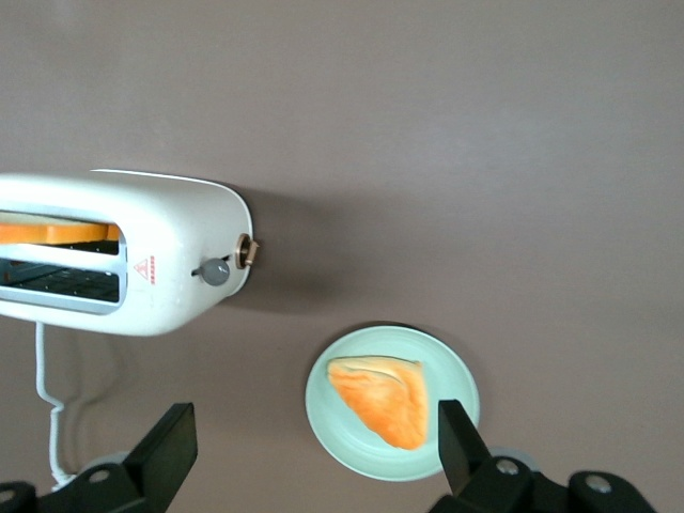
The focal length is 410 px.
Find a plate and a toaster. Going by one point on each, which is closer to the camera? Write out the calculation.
Plate: pixel (340, 432), depth ≈ 50.6 cm
Toaster: pixel (179, 253), depth ≈ 33.3 cm
Compare the depths: 33.3 < 50.6
Closer to the camera: toaster
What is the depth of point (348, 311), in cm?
48.8
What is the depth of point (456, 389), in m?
0.480
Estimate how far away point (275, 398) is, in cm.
52.1
